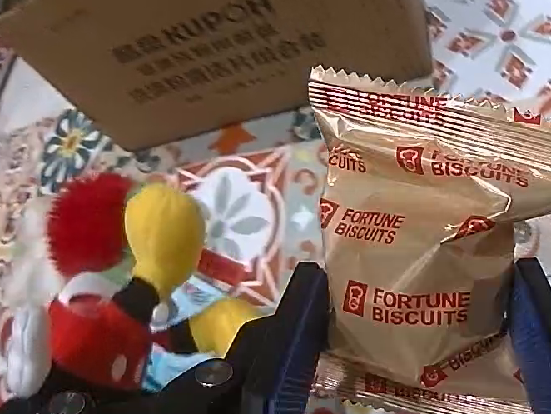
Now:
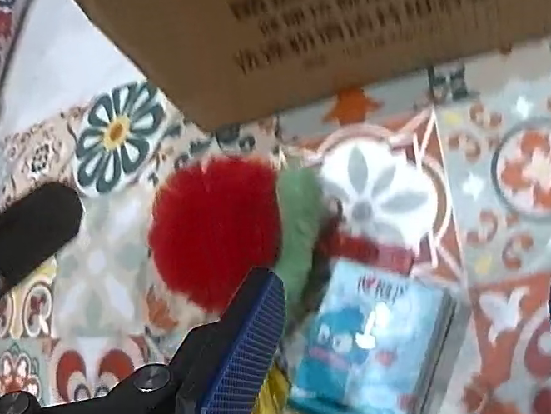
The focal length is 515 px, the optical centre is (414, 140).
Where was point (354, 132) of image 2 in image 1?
[227, 161]
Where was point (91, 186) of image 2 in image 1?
[48, 186]
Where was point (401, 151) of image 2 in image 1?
[256, 181]
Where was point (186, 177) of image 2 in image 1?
[73, 187]
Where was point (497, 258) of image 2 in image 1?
hidden
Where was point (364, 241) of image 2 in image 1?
[212, 255]
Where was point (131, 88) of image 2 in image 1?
hidden
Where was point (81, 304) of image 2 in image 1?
[25, 281]
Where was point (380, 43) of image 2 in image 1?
[242, 85]
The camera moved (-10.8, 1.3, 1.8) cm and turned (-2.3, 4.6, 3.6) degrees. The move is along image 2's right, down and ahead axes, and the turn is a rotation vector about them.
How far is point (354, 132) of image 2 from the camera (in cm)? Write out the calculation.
Match in image 1: (227, 161)
Lens distortion: too large to triangulate
Depth ≈ 27.9 cm
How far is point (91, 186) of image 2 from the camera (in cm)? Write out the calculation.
Match in image 1: (48, 186)
Lens distortion: too large to triangulate
Depth ≈ 31.1 cm
